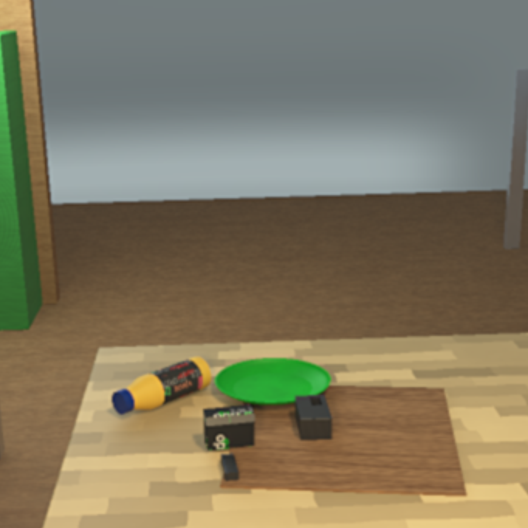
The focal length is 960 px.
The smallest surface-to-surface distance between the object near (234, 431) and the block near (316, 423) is 5.4 centimetres.
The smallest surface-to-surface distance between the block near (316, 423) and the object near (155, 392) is 13.7 centimetres.
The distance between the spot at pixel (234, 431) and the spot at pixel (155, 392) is 14.6 centimetres.
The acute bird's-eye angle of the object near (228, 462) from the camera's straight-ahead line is 8°.
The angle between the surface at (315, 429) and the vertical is 0°.
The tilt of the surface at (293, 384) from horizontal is 0°.
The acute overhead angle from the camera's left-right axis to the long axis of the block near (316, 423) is 86°.
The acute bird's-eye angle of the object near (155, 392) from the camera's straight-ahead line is 44°.
